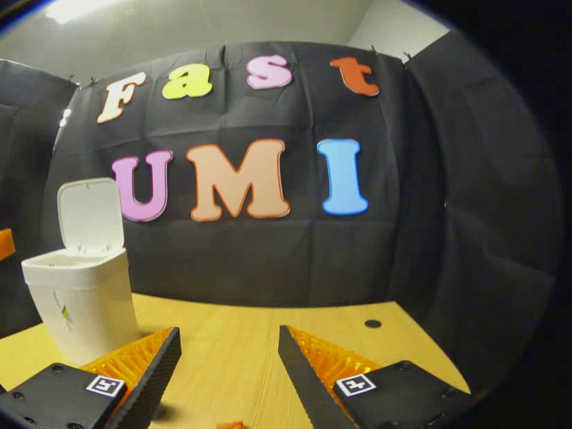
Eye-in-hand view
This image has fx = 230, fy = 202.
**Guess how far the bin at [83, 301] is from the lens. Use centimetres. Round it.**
24 cm

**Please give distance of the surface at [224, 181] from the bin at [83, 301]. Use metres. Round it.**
0.64 m

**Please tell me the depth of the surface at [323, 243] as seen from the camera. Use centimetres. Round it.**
78 cm

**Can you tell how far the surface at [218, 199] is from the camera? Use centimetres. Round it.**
79 cm

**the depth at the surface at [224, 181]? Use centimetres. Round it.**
79 cm

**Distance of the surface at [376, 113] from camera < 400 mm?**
no

